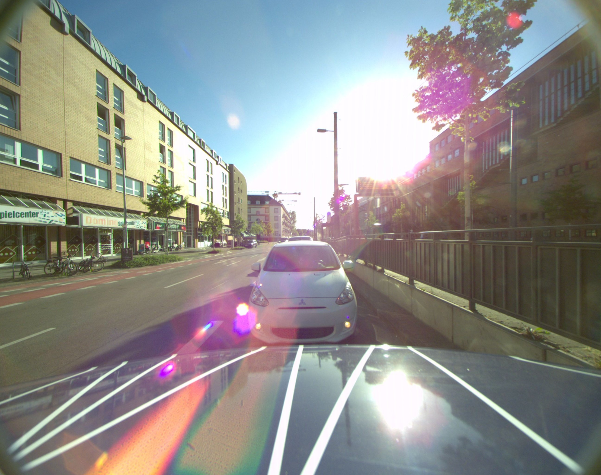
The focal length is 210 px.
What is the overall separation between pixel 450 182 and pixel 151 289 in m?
48.7

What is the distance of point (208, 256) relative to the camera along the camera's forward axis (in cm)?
2323

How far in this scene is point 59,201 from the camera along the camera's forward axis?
15261 millimetres

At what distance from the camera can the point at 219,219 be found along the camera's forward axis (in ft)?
92.1

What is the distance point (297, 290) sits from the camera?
315cm

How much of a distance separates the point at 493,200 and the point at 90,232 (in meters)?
47.0

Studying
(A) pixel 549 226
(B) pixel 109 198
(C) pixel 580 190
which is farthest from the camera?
(A) pixel 549 226

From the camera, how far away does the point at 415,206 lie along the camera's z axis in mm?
48265

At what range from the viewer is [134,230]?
22.9 metres

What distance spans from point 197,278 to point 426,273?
933 centimetres

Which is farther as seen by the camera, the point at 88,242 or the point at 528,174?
the point at 528,174

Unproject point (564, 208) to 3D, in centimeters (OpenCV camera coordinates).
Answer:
(2351, -278, 1885)

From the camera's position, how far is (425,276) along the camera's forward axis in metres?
3.41

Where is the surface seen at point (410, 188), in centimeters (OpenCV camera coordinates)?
(2712, -1284, 5268)

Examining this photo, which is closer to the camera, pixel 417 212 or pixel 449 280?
pixel 449 280

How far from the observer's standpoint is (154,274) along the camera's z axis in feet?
37.9

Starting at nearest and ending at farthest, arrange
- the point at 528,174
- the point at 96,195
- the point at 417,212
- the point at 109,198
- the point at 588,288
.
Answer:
1. the point at 588,288
2. the point at 96,195
3. the point at 109,198
4. the point at 528,174
5. the point at 417,212

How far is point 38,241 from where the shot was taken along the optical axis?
14645 millimetres

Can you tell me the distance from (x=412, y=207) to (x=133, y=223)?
54.3 metres

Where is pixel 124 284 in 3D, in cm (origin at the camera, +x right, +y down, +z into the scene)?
(-748, 186, 891)

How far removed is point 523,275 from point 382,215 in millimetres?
75297

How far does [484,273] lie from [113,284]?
1209cm

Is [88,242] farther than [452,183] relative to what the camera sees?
No
